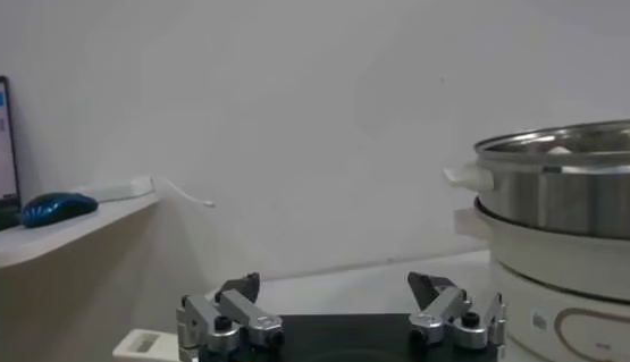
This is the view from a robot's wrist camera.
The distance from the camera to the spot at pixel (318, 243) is 69.2 cm.
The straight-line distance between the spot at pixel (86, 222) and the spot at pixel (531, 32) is 74.1 cm.
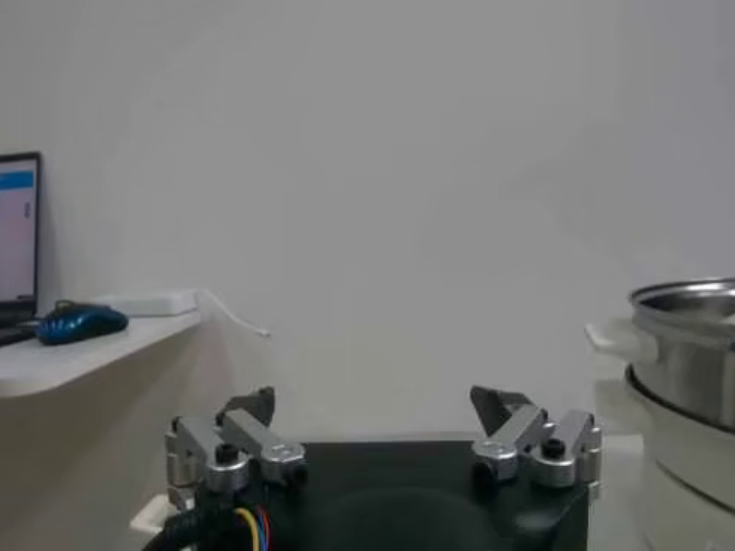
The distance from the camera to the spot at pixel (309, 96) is 64.7 cm.
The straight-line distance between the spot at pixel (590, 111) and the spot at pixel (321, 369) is 48.7 cm.
